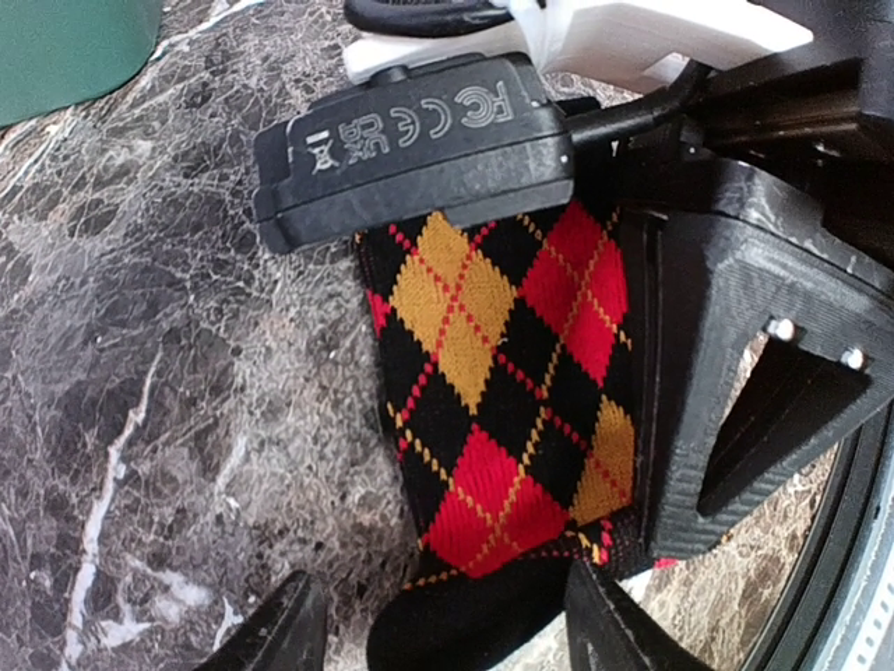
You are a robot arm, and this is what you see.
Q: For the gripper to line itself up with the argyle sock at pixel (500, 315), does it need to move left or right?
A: right
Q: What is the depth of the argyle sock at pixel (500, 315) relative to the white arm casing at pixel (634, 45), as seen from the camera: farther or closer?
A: farther
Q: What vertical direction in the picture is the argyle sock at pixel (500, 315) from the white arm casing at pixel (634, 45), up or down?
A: down
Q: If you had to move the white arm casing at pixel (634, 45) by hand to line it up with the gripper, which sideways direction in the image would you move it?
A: left
